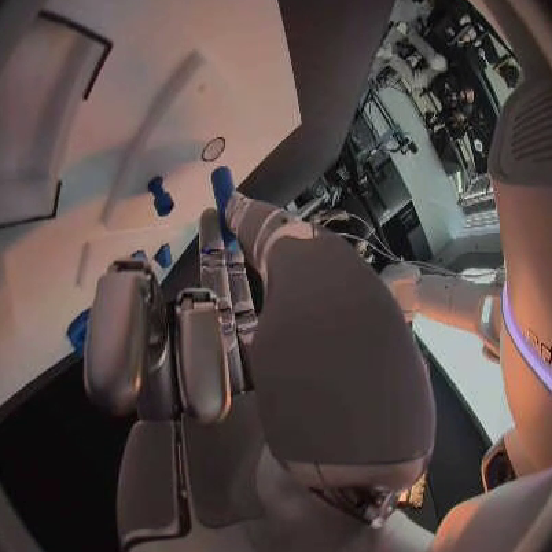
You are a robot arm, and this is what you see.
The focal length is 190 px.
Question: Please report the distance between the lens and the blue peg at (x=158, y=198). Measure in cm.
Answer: ~10.7 centimeters

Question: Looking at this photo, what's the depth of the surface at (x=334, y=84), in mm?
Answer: ~167 millimeters

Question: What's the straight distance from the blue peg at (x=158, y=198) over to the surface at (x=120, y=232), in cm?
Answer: ~4.9 centimeters

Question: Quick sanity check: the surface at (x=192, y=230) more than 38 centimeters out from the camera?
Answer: No

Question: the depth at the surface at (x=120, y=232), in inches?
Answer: ~4.6 inches

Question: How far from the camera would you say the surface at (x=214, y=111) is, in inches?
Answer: ~4.0 inches

